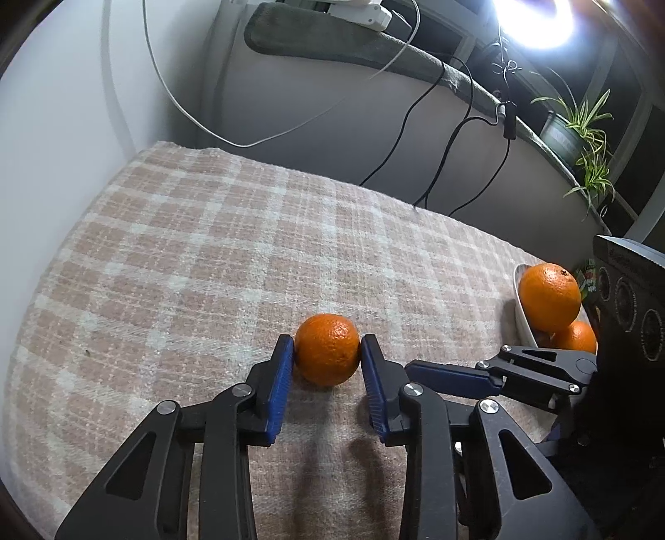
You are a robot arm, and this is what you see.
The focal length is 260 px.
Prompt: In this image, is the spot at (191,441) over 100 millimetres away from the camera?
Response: no

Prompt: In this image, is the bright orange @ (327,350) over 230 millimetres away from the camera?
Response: no

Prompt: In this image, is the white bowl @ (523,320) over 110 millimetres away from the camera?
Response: yes

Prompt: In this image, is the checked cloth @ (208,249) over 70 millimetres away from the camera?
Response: yes

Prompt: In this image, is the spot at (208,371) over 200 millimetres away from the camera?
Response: no

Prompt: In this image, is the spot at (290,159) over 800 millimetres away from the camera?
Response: no

